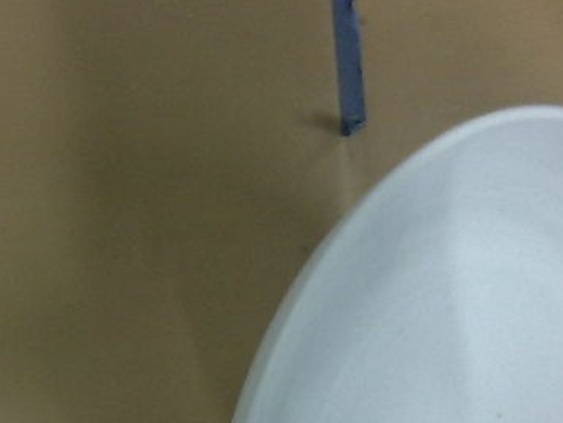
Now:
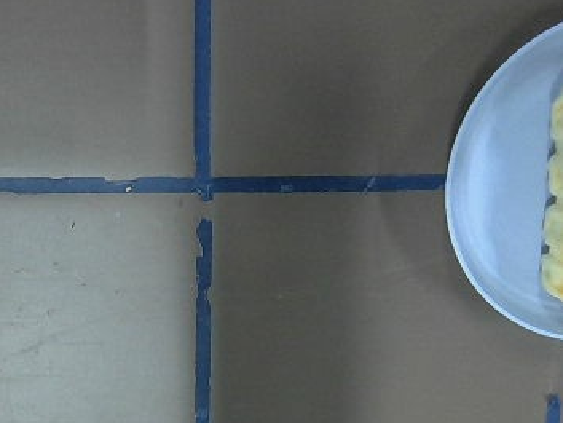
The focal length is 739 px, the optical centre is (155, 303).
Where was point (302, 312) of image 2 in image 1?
out of view
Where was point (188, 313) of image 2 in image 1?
out of view
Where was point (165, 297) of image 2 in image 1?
out of view
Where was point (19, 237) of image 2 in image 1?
out of view
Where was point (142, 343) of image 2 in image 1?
out of view
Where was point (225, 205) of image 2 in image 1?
out of view
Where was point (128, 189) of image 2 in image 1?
out of view
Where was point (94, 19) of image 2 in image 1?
out of view
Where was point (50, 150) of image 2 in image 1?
out of view
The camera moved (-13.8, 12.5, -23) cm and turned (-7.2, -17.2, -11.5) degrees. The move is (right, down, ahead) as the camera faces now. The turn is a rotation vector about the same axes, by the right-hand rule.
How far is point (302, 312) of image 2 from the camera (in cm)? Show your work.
In image 1: out of view, so can't triangulate
Depth by eye ~ 48.8 cm
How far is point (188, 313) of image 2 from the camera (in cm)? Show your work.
In image 1: out of view, so can't triangulate
Depth by eye ~ 48.9 cm
